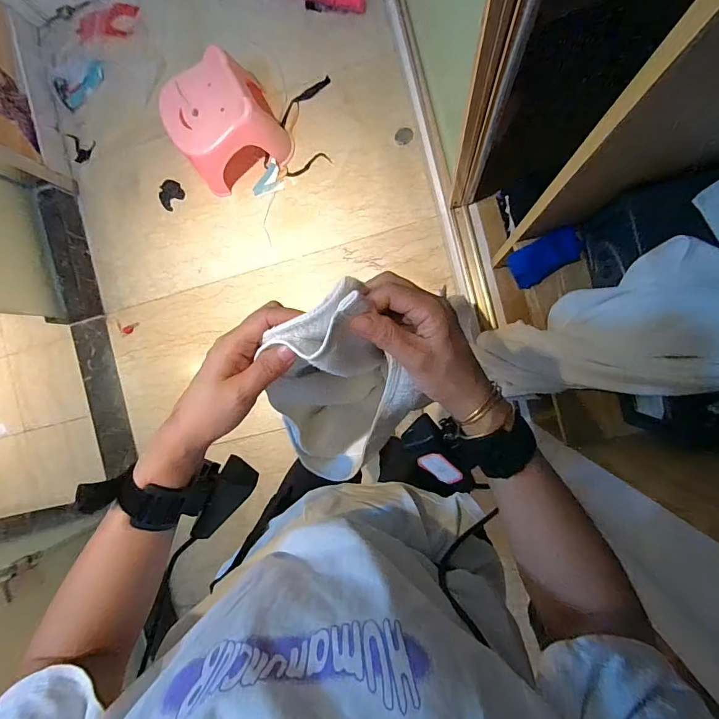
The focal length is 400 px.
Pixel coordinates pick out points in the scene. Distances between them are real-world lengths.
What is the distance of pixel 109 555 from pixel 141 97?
1.739 meters

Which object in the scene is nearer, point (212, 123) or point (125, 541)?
point (125, 541)

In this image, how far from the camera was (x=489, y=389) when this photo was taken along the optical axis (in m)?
0.284

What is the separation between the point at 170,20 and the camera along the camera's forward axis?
146.0 centimetres

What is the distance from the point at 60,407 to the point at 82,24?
4.863ft

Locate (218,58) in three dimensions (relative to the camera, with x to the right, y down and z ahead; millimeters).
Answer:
(-406, -865, 1148)

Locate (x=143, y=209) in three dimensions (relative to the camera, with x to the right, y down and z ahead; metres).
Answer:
(-0.800, -0.555, 1.478)

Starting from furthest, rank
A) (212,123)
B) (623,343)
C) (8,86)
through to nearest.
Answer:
(8,86)
(212,123)
(623,343)

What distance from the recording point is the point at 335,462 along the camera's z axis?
0.499 m

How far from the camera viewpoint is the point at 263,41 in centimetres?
139.2

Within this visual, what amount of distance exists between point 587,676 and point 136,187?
178.3 cm

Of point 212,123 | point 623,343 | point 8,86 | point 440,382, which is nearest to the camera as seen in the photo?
point 440,382

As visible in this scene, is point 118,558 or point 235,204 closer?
point 118,558

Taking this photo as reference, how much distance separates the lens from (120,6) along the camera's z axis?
1.481 m

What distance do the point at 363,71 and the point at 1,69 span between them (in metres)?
1.219

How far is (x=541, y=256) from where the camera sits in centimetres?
85.7

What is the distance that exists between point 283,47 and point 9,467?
1.998 meters

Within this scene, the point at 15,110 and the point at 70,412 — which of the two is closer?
the point at 15,110

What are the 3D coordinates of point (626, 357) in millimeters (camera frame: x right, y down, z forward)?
(455, -4, 678)

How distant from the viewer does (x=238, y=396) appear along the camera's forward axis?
10.48 inches

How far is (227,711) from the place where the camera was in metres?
0.183

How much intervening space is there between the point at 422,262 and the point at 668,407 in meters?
0.817

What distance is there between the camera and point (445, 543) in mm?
402
